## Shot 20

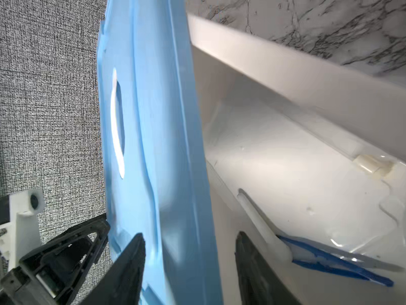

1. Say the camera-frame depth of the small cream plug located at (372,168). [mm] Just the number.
178
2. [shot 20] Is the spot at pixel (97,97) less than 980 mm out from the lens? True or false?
True
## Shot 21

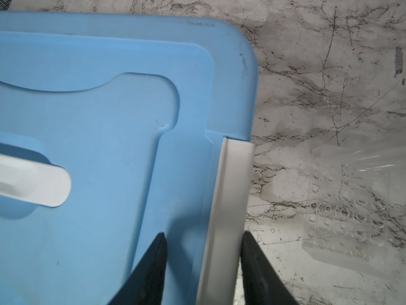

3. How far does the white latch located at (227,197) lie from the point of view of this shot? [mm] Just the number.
91
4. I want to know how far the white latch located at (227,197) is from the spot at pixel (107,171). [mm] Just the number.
77
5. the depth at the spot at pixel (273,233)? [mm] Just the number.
249
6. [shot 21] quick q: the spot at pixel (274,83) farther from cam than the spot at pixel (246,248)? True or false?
True
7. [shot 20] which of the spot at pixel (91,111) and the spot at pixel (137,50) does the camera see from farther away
spot at pixel (91,111)
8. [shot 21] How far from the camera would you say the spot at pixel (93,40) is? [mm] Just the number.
118
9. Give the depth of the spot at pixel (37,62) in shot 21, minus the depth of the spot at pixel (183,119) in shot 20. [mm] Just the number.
49
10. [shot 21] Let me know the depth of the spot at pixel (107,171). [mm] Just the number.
109
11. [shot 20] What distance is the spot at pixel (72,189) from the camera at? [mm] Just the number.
461
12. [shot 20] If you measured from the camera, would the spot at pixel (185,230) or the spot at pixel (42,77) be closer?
spot at pixel (185,230)
